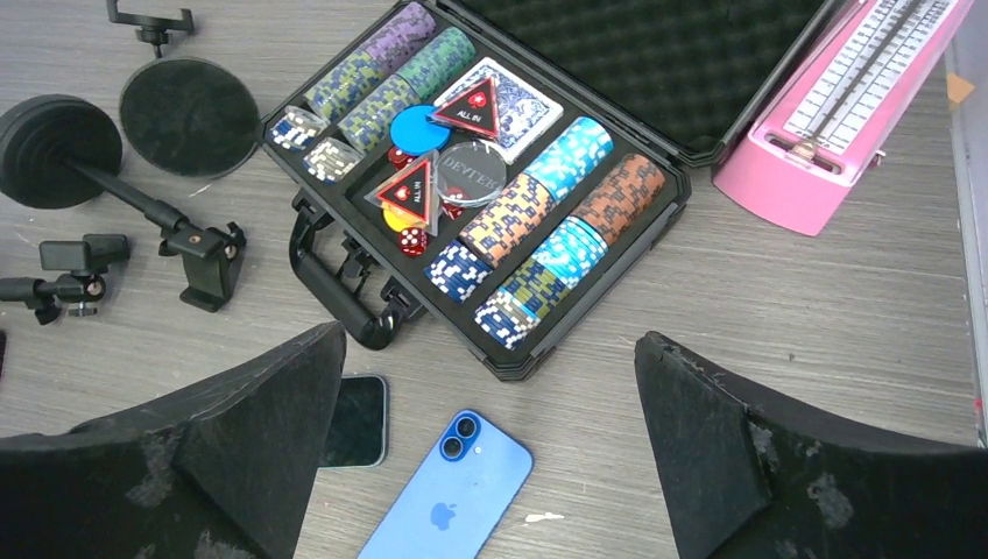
Q1. Are my finger tips less than 41 cm off from the blue phone @ (451, 506)? Yes or no?
A1. yes

